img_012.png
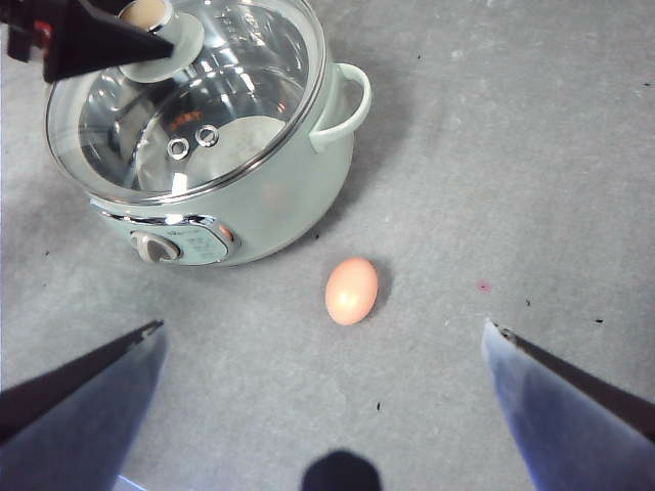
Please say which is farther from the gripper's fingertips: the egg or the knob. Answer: knob
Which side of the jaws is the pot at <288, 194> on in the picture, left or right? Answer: left
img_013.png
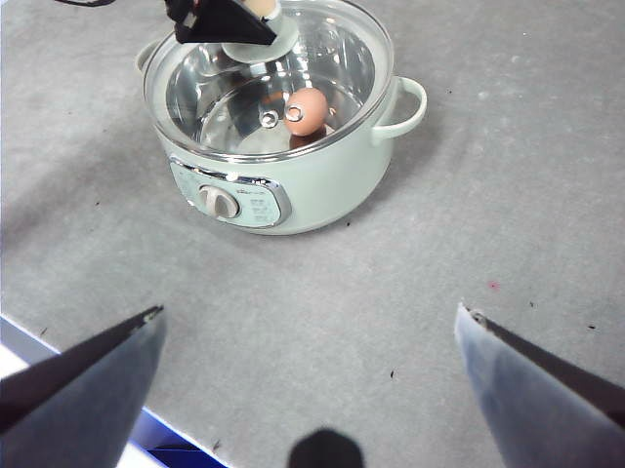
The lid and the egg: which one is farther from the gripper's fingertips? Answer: lid
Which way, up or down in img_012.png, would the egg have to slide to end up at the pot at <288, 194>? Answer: up
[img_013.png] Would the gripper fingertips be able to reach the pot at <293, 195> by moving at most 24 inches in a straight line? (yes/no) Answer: yes
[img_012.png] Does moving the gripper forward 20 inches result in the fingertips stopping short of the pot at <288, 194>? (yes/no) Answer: no
